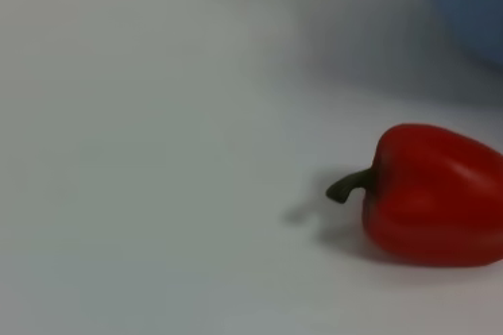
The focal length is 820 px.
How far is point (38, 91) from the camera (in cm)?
56.5
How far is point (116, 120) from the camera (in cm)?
54.3
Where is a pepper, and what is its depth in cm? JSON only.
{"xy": [445, 200], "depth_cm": 42.0}
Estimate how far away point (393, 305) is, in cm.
44.0
